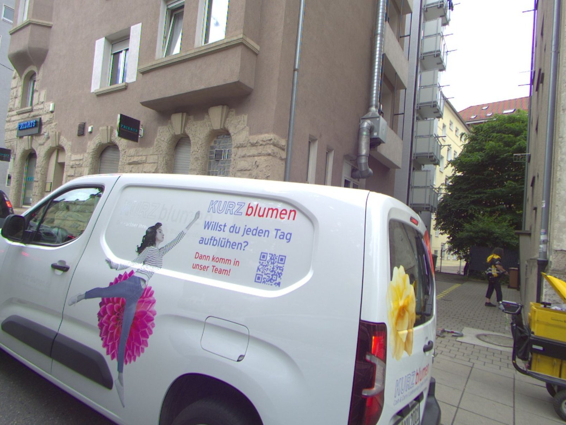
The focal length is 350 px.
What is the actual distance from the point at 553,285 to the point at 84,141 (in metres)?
13.3

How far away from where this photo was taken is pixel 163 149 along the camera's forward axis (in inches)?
388

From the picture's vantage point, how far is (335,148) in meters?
10.2

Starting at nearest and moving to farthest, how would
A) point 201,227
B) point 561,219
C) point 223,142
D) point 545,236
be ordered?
point 201,227, point 561,219, point 545,236, point 223,142

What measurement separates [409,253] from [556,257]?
13.8 ft

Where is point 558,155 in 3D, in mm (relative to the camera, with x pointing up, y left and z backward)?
(824, -4127, -5128)

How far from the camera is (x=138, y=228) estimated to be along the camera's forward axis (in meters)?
2.34

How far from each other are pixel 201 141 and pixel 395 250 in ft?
26.2

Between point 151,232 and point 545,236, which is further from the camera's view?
point 545,236

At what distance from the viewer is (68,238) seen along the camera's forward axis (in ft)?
10.2

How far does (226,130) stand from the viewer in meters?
8.71

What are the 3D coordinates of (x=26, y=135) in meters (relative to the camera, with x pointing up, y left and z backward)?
(2.94, 10.22, -14.35)

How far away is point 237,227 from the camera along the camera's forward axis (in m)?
1.86

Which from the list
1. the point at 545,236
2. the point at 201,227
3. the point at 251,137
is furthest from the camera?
the point at 251,137

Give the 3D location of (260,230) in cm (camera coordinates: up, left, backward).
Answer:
(-9, 12, -186)

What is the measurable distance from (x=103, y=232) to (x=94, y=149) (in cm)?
1087

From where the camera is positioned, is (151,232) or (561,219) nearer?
(151,232)

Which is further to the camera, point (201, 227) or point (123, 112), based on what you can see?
point (123, 112)

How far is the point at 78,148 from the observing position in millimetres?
12442

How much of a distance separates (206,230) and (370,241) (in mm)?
1043

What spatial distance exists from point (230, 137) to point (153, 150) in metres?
2.72

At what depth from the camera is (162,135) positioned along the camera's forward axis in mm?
9927

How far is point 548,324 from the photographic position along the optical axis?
3.69 metres
